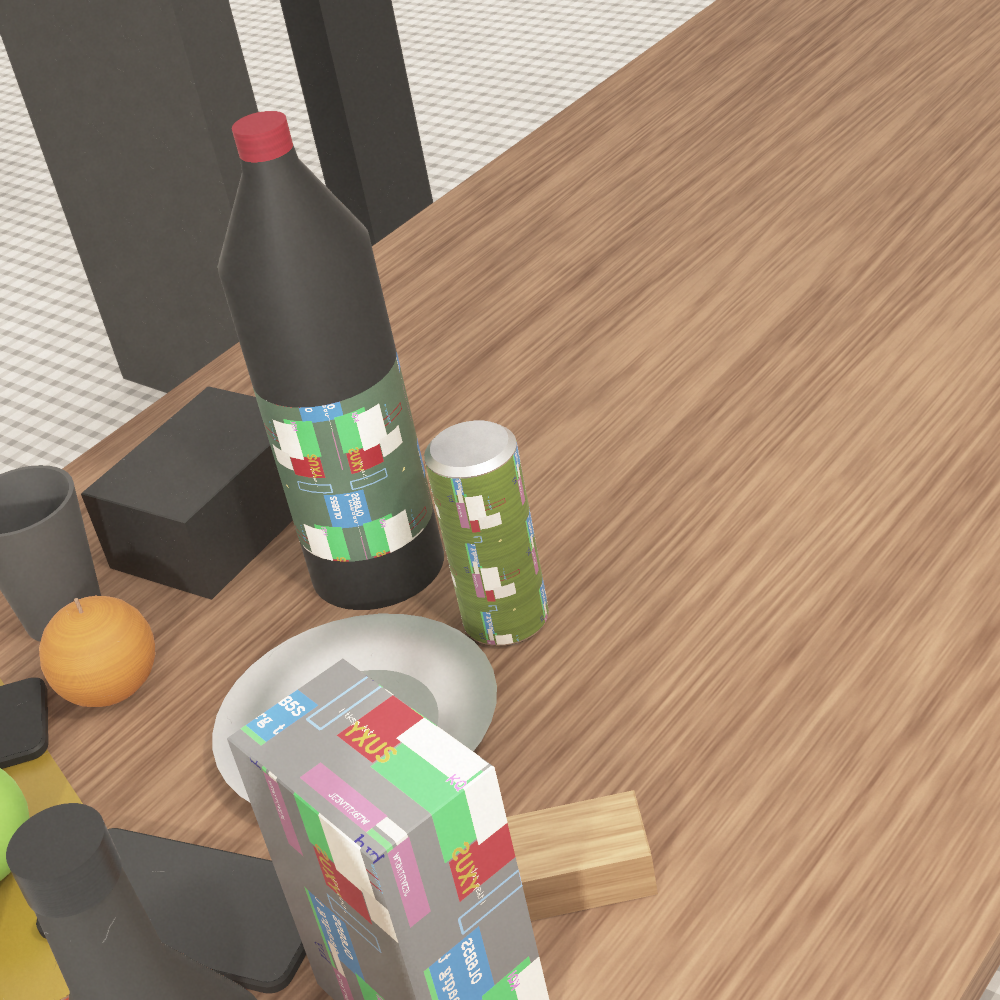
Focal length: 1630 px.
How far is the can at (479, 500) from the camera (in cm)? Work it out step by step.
Physical size ≈ 13.9 cm
Endpoints: (464, 422), (509, 644)
Apparent size = √((509 − 464)² + (644 − 422)²) = 227 px
Distance = focal length × physical size / apparent size = 1630 × 13.9 / 227 = 99.8 cm
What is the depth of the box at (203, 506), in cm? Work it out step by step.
Physical size ≈ 11.2 cm
Endpoints: (146, 439), (249, 561)
Apparent size = √((249 − 146)² + (561 − 439)²) = 160 px
Distance = focal length × physical size / apparent size = 1630 × 11.2 / 160 = 114.1 cm
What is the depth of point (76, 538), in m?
1.024
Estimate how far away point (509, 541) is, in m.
0.932
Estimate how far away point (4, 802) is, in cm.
86.6
